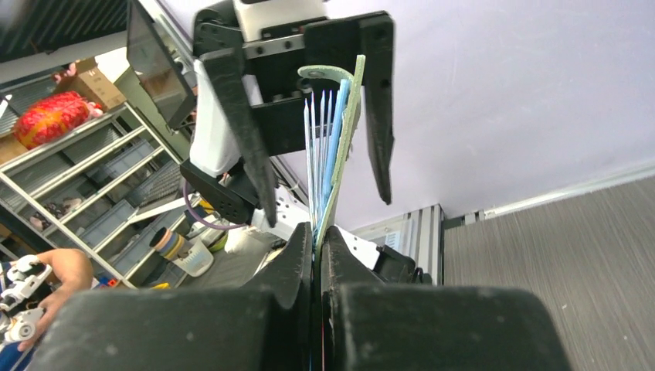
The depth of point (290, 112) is 10.0 in.
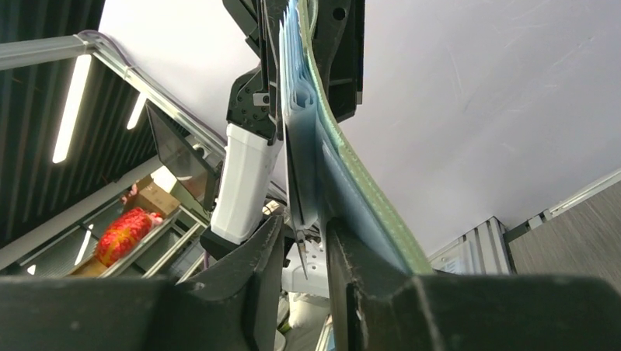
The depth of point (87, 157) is 138.7 in.
